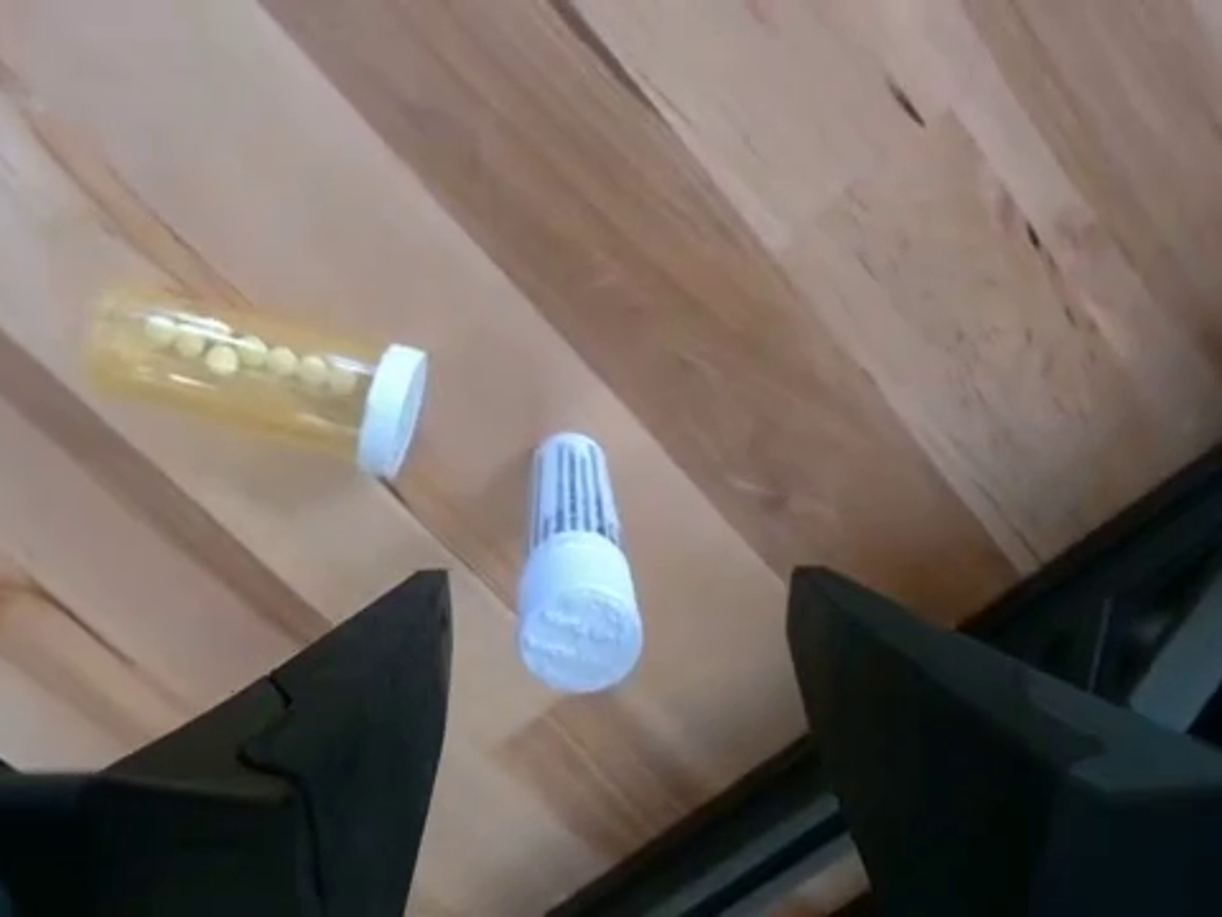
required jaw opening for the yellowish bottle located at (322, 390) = 0.025 meters.
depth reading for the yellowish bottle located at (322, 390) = 0.178 meters.
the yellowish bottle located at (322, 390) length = 0.070 meters.
